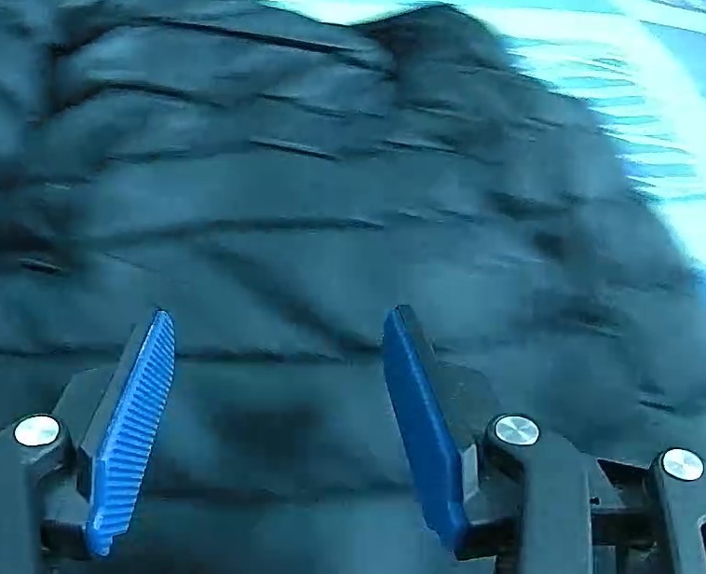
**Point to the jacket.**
(279, 174)

